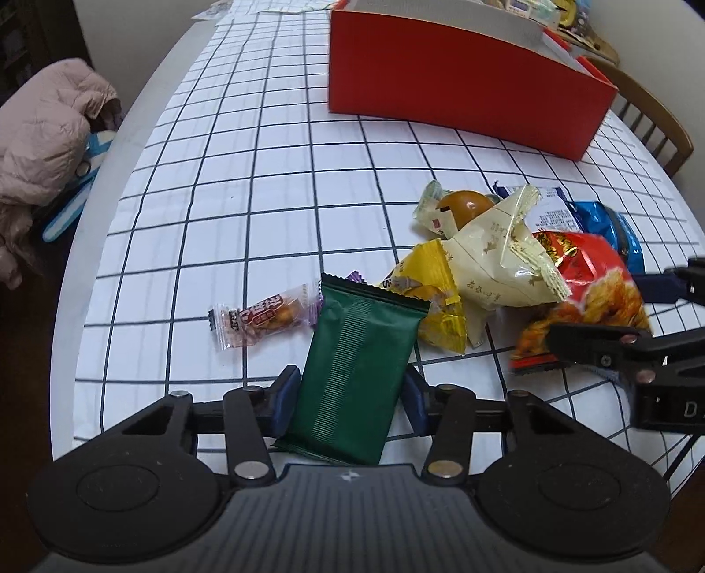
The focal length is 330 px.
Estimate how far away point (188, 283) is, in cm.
19.4
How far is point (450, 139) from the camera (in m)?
0.279
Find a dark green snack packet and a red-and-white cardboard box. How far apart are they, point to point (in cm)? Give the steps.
Dark green snack packet: at (365, 333), depth: about 14.5 cm
Red-and-white cardboard box: at (463, 64), depth: about 22.0 cm
Offset in the image plane: about 23.2 cm
Depth offset = 22.0 - 14.5 = 7.5 cm
Total distance = sqrt(offset in the image plane^2 + depth offset^2) = sqrt(23.2^2 + 7.5^2) = 24.4 cm
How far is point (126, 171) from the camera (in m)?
0.246
